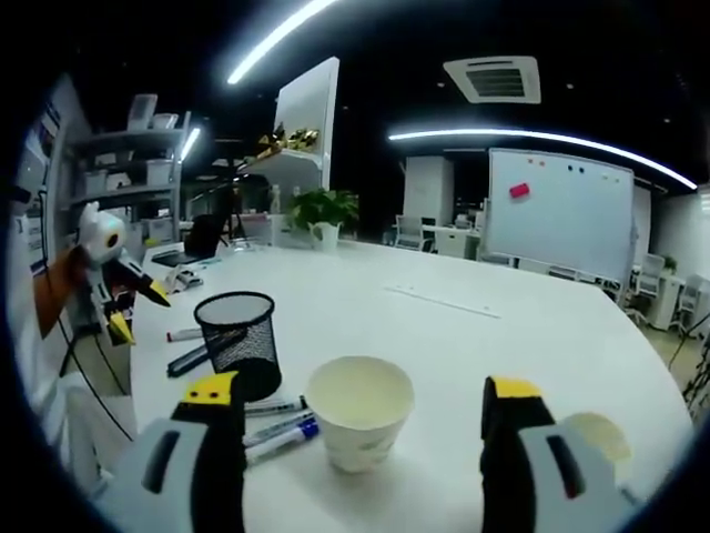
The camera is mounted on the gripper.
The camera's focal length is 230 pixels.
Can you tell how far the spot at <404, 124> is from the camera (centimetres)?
The spot at <404, 124> is at a depth of 357.8cm.
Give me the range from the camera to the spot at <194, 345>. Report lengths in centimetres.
From the lens, the spot at <194, 345> is about 27.2cm away.
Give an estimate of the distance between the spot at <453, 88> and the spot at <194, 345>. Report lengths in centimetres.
Taking depth into account, the spot at <453, 88> and the spot at <194, 345> are 337.3cm apart.
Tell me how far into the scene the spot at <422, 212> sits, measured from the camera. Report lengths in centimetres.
The range from the camera to the spot at <422, 212> is 564.3cm.
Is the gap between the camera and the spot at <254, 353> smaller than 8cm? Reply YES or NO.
NO
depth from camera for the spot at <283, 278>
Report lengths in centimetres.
Relative to the camera, the spot at <283, 278> sits at a depth of 65.3cm.
